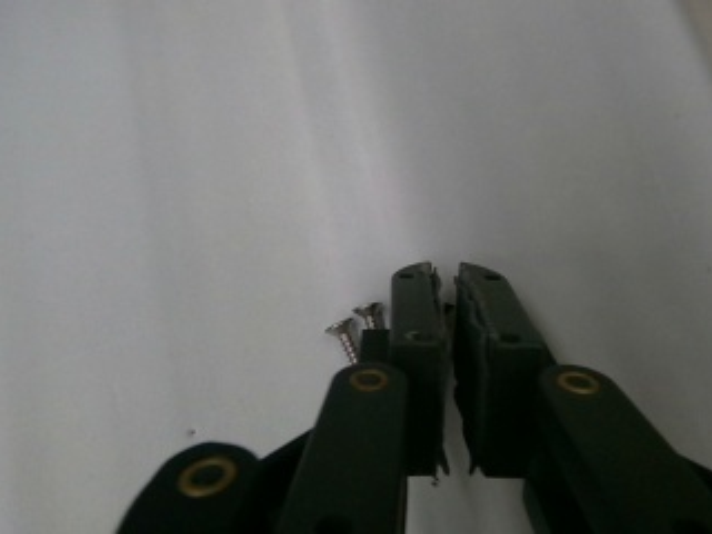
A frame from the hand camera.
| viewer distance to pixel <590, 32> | 13.0 cm. |
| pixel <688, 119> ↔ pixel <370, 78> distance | 8.6 cm. |
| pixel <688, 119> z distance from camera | 12.1 cm. |
